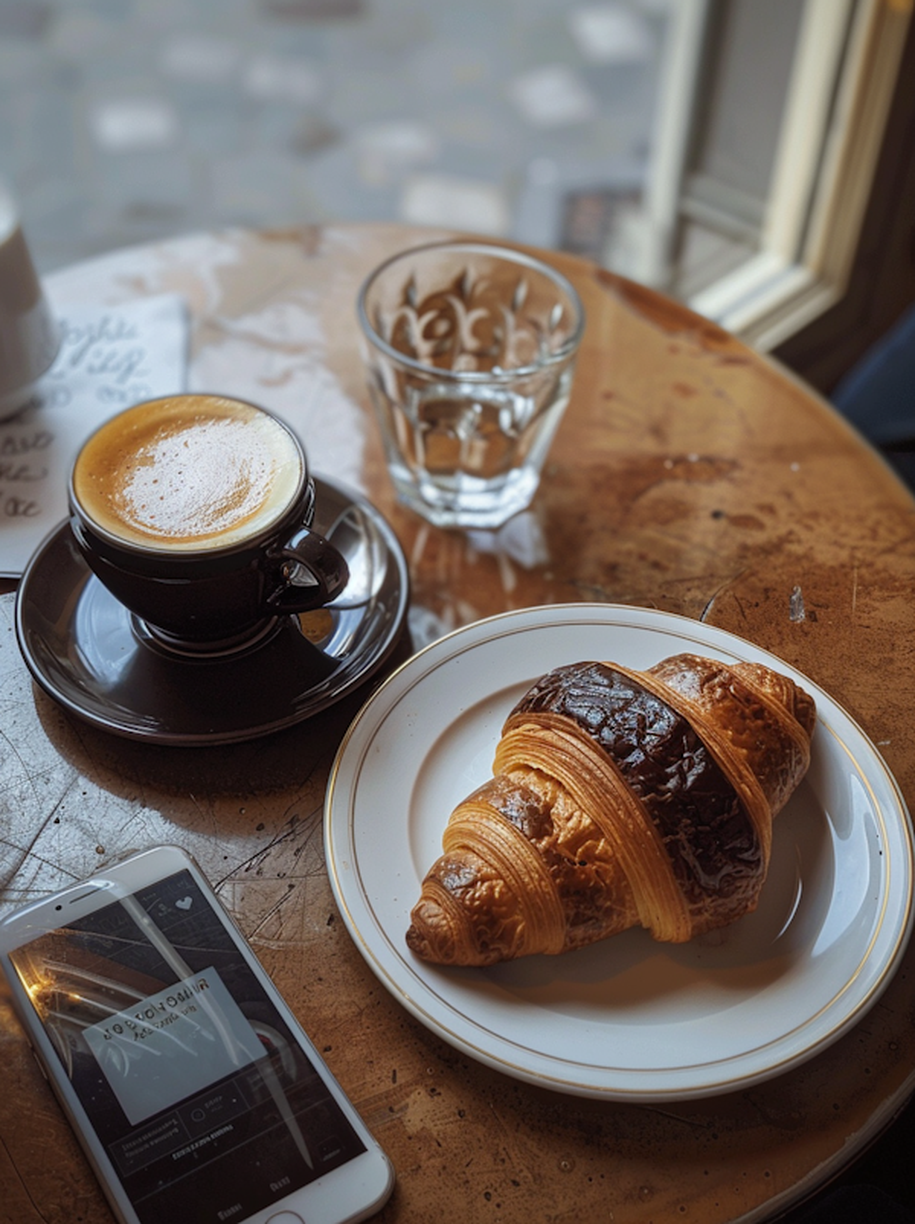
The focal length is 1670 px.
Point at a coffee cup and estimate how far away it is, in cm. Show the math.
Location: (203, 520)
Edge pixels: (96, 432), (310, 608)
Apparent size = √((310 − 96)² + (608 − 432)²) = 277 px
Physical size ≈ 9.0 cm
Depth = focal length × physical size / apparent size = 1670 × 9.0 / 277 = 54.3 cm
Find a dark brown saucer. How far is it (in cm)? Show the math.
Location: (226, 679)
Edge pixels: (28, 666), (406, 612)
Apparent size = √((406 − 28)² + (666 − 612)²) = 382 px
Physical size ≈ 12.9 cm
Depth = focal length × physical size / apparent size = 1670 × 12.9 / 382 = 56.4 cm
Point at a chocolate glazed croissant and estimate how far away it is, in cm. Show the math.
Location: (618, 810)
Edge pixels: (407, 941), (807, 697)
Apparent size = √((807 − 407)² + (941 − 697)²) = 469 px
Physical size ≈ 13.9 cm
Depth = focal length × physical size / apparent size = 1670 × 13.9 / 469 = 49.5 cm
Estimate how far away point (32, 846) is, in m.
0.528
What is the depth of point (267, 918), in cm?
51.5
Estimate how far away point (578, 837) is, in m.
0.494
